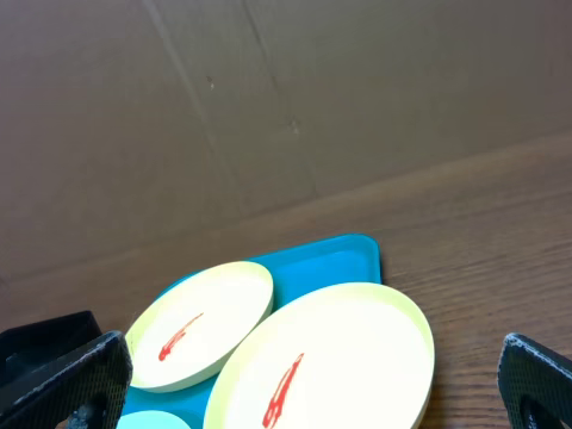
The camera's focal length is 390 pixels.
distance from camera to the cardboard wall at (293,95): 0.579 meters
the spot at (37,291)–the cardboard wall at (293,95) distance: 0.644 meters
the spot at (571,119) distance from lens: 0.498 meters
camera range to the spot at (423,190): 0.537 meters
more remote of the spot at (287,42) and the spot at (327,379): the spot at (287,42)
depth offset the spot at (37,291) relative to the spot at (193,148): 0.140 meters
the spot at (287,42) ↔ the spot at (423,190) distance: 0.285 meters
